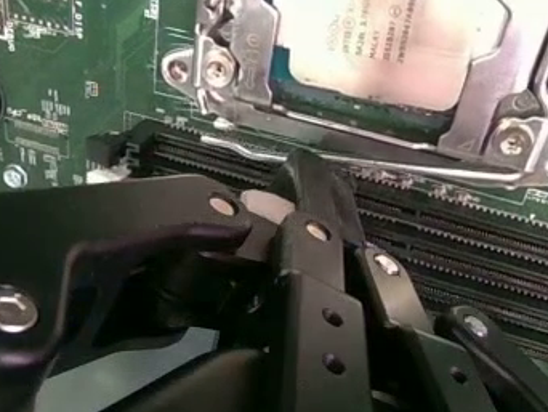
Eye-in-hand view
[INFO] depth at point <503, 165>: 6 in
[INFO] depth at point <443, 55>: 5 in
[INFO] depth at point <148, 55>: 6 in
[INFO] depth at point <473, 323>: 5 in
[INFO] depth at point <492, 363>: 4 in
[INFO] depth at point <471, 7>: 5 in
